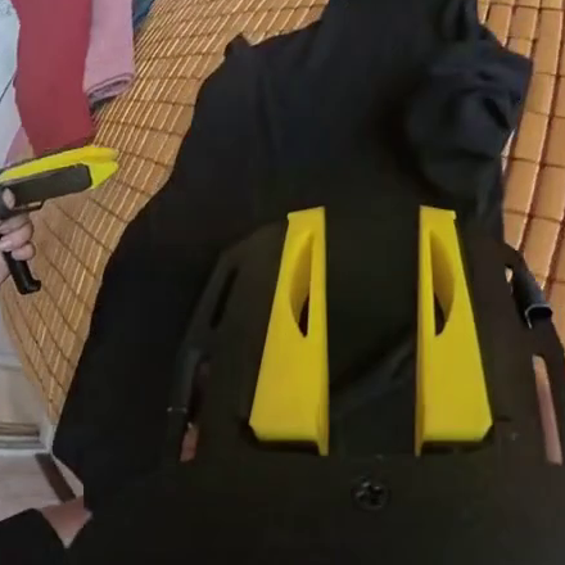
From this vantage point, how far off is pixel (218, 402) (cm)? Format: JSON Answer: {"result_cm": 7.2}
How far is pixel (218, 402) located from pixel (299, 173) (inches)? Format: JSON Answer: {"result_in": 9.1}
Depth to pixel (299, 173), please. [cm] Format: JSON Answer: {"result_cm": 27.4}
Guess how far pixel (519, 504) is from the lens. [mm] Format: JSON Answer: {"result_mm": 42}
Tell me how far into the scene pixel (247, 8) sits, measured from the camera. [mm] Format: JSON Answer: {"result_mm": 390}
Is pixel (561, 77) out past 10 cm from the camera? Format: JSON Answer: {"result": true}
